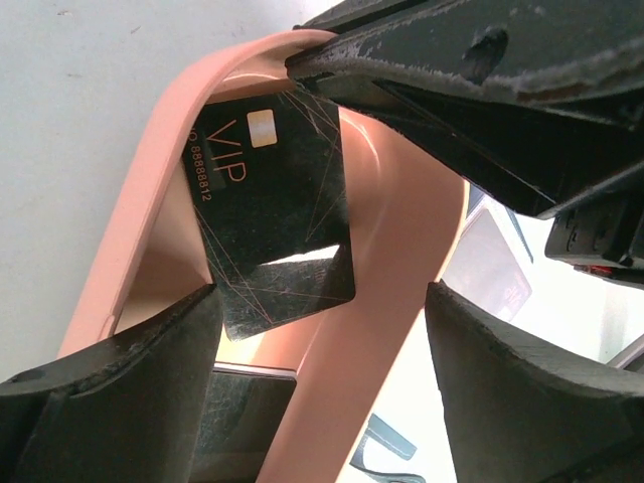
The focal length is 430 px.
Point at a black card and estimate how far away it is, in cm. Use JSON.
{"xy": [264, 148], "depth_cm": 13.9}
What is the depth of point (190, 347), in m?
0.121
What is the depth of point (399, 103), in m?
0.106
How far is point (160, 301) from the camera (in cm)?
14.3
